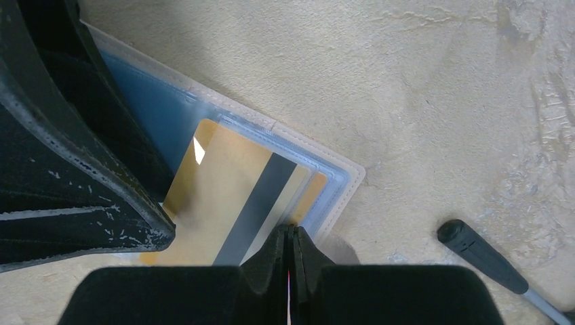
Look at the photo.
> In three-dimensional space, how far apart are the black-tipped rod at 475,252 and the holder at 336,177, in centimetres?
I'd say 10.3 cm.
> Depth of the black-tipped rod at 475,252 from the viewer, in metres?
Roughly 0.182 m from the viewpoint.
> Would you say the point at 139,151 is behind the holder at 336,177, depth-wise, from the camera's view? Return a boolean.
false
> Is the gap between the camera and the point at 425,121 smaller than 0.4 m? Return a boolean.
true
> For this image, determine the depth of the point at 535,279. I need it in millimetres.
I'd estimate 214 mm.
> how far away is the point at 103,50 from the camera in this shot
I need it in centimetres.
It's 13.0 cm away.
